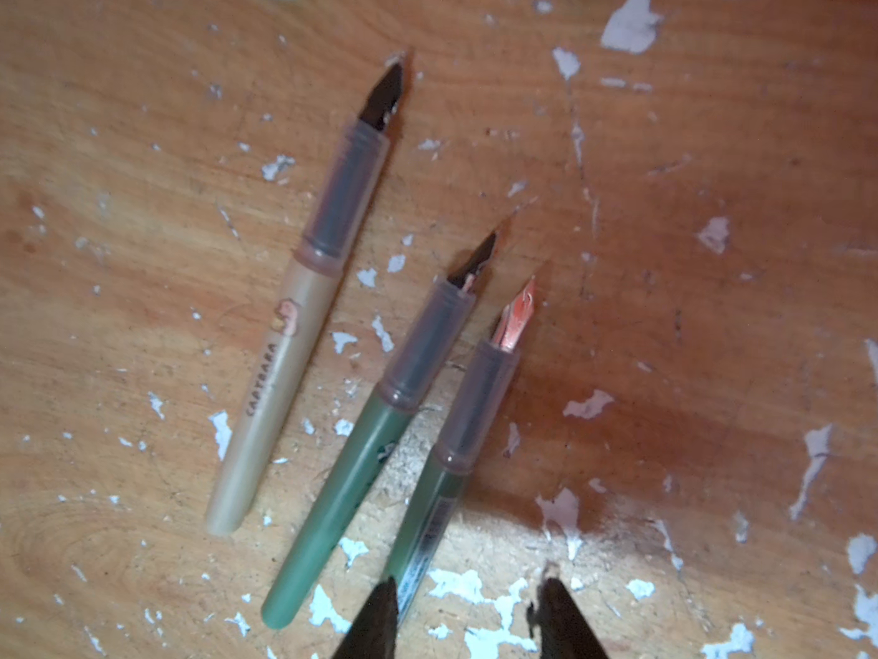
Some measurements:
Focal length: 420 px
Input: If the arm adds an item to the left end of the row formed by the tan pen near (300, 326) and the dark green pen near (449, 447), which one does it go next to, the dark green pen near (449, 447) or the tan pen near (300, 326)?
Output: The tan pen
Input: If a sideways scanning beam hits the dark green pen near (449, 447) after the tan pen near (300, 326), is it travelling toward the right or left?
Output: Right
